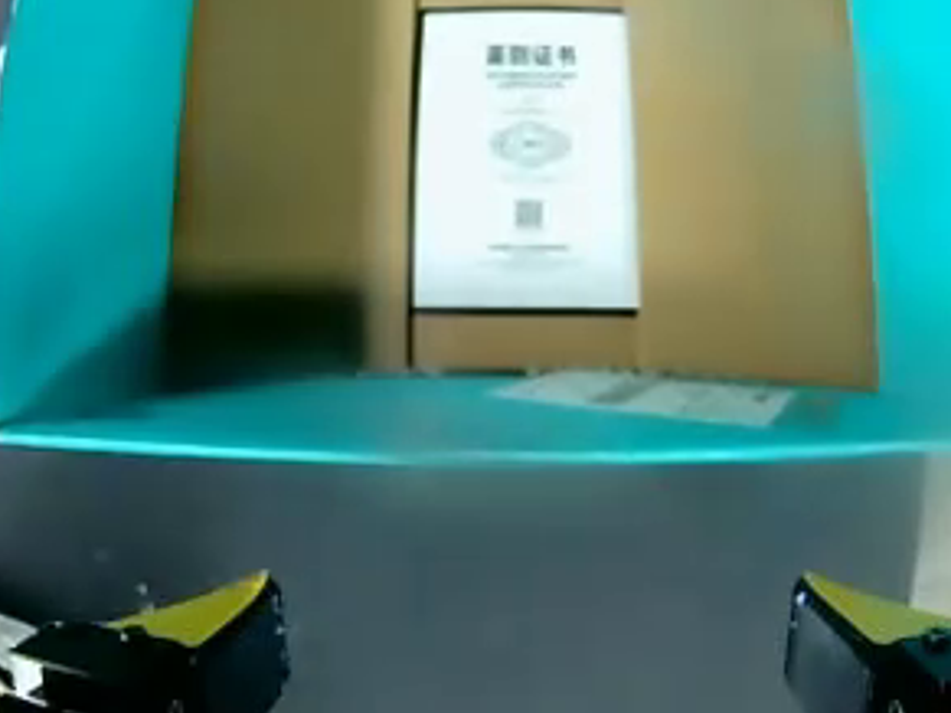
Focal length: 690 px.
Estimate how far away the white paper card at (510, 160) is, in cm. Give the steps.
Actual size ≈ 11.1 cm
Edges: (416, 160), (632, 160)
Apparent size = 632 − 416 = 216 px
Distance from the camera = focal length × actual size / apparent size = 690 × 11.1 / 216 = 35.5 cm
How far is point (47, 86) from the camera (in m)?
0.215
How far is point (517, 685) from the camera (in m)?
0.351
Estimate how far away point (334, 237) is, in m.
0.342
